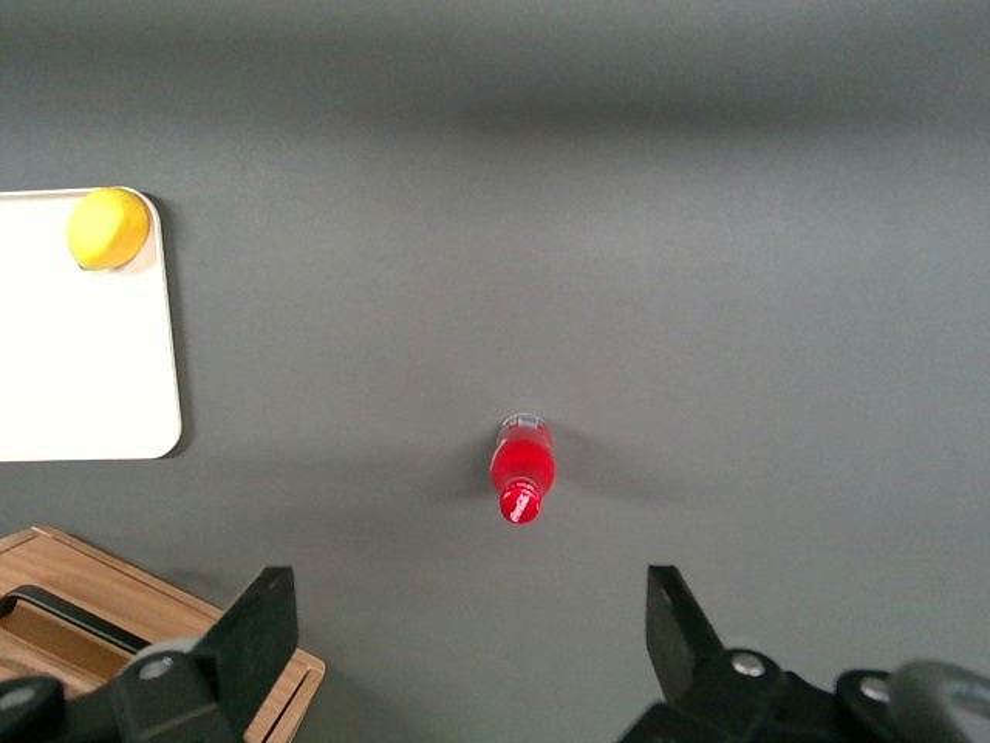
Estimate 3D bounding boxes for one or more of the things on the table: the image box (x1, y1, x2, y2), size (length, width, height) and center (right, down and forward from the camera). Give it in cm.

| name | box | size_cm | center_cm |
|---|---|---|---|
| red bottle | [490, 413, 555, 525] | [4.8, 4.7, 17.9] | [2.5, 6.9, 50.4] |

